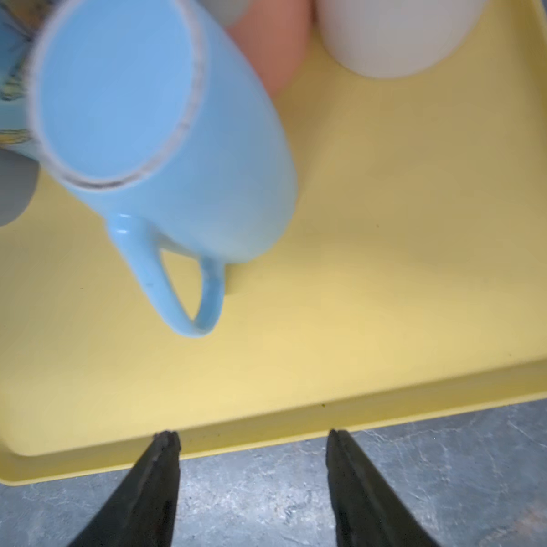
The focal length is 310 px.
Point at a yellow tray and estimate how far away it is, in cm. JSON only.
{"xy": [443, 291], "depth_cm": 15.4}
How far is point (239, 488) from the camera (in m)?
0.182
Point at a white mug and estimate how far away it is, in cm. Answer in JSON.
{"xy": [388, 38], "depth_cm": 13.5}
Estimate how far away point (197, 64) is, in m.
0.077
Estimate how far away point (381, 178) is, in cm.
16.2
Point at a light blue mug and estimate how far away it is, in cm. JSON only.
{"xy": [154, 124], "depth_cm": 8.0}
